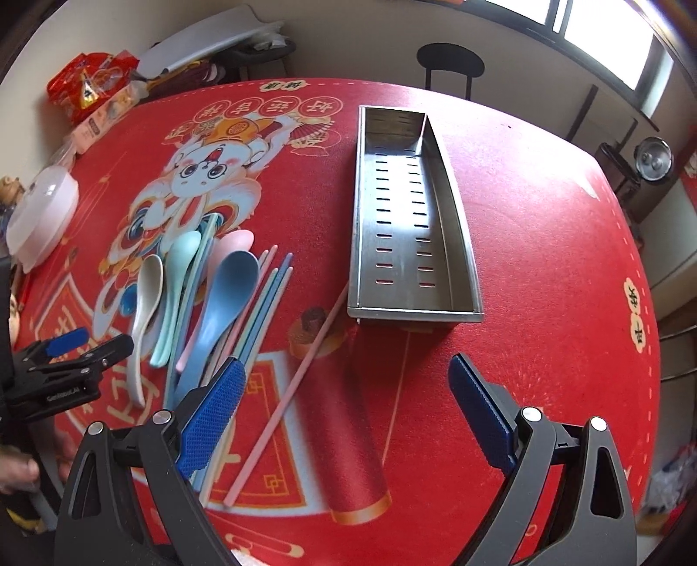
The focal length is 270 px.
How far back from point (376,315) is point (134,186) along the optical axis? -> About 5.1 inches.
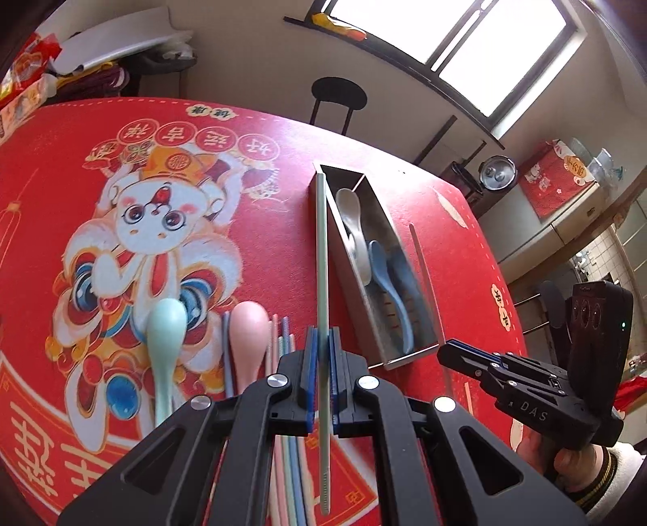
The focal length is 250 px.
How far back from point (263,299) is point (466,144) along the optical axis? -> About 40.1 inches.
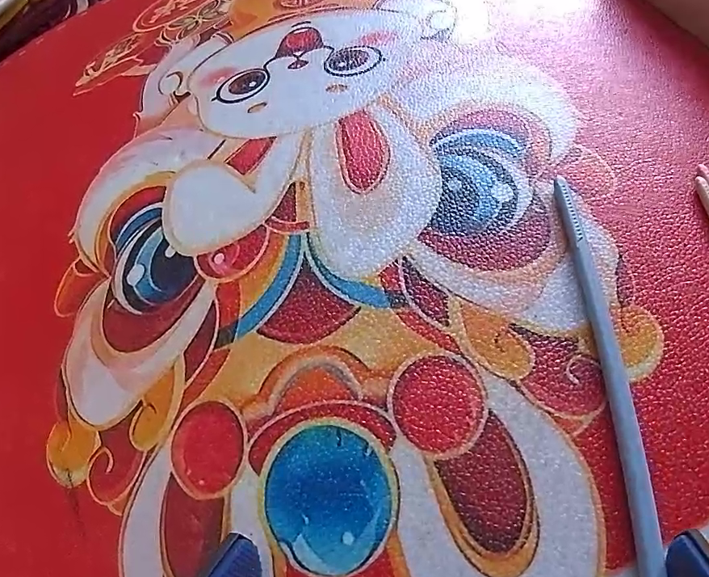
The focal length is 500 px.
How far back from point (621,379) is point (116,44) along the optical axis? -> About 8.0 inches.
